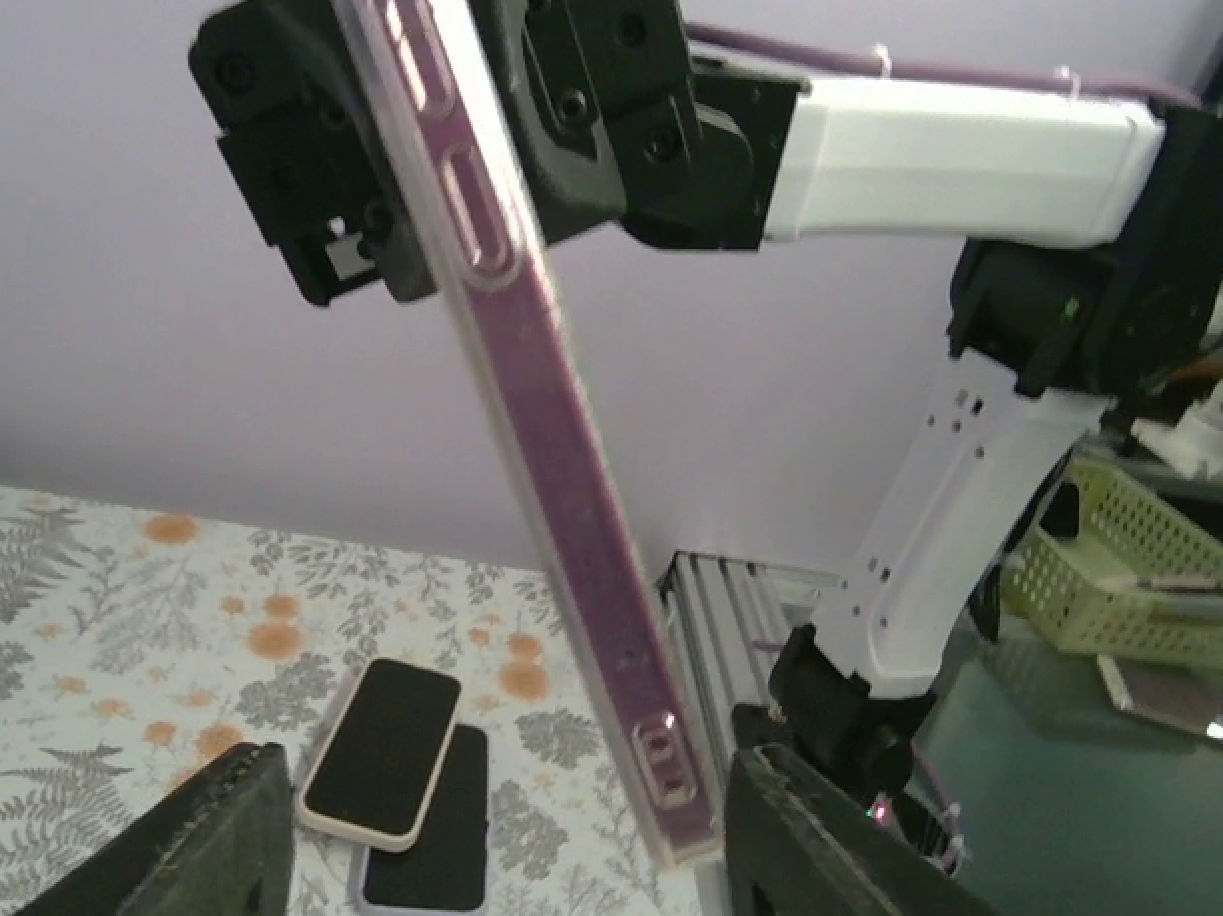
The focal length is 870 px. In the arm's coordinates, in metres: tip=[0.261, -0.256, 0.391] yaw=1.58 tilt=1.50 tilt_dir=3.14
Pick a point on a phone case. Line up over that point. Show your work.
Phone case: pixel (488, 249)
Going straight down, the gripper lands: below the image
Gap right in the image ≈ -0.010 m
Gap up in the image ≈ 0.018 m
Image right, in the arm's axes = (cos(yaw), sin(yaw)) = (cos(1.58), sin(1.58)) = (-0.009, 1.000)
Image up, in the arm's axes = (-sin(yaw), cos(yaw)) = (-1.000, -0.009)
Move = gap right · image right + gap up · image up = -0.010 · (-0.009, 1.000) + 0.018 · (-1.000, -0.009) = (-0.018, -0.010) m
New position = tip + move = (0.261, -0.256) + (-0.018, -0.010) = (0.243, -0.266) m
Distance to move = √((-0.018)² + (-0.010)²) = 0.021 m
Lined up already (within 0.02 m)? 0.021 ≥ 0.02, so no
